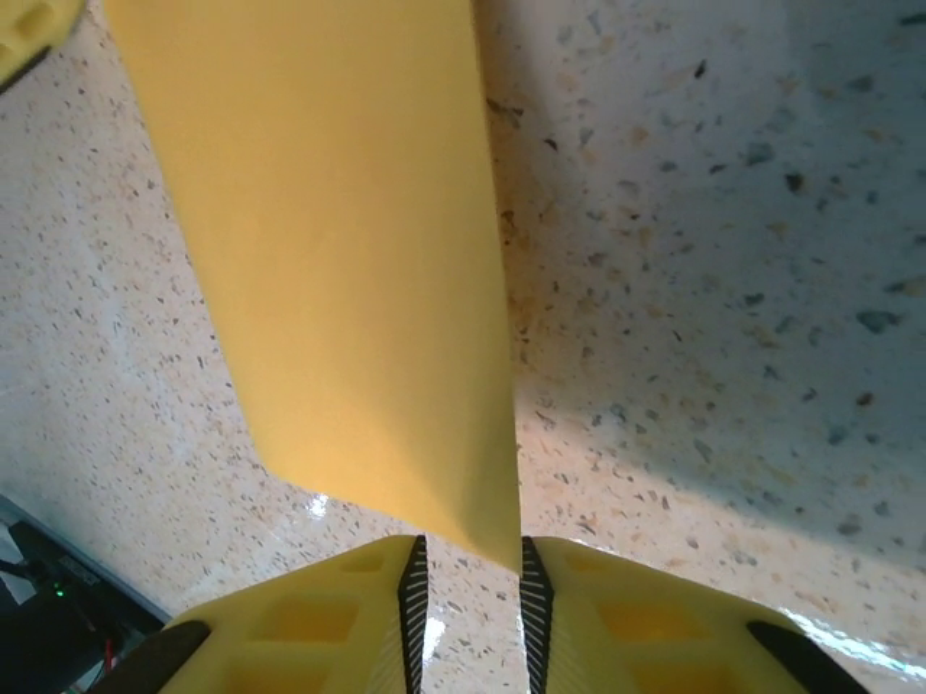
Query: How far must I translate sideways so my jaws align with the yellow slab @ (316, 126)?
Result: For the yellow slab @ (316, 126): 28 mm left.
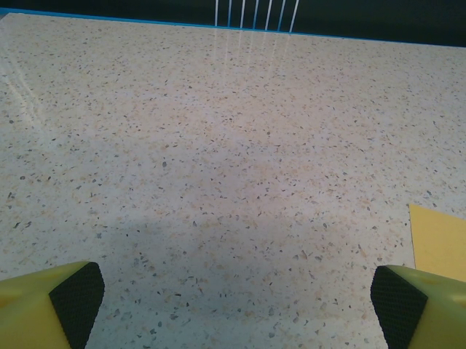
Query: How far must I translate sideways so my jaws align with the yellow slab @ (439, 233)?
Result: For the yellow slab @ (439, 233): 146 mm right.
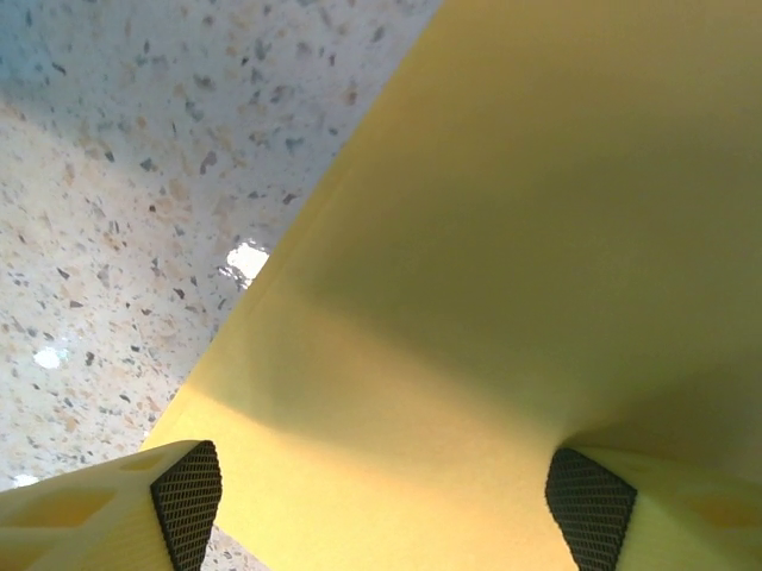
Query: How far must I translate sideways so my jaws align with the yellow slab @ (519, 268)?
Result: For the yellow slab @ (519, 268): 22 mm right.
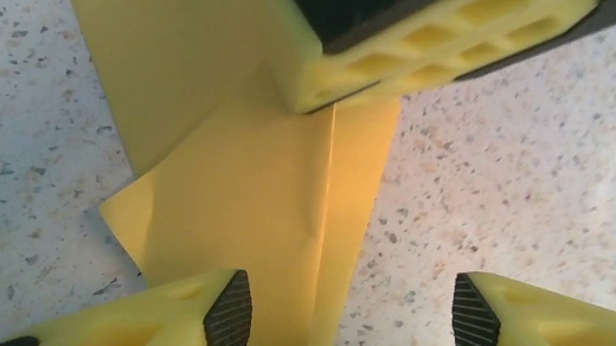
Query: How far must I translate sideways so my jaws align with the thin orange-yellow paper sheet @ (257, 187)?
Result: For the thin orange-yellow paper sheet @ (257, 187): 27 mm left.
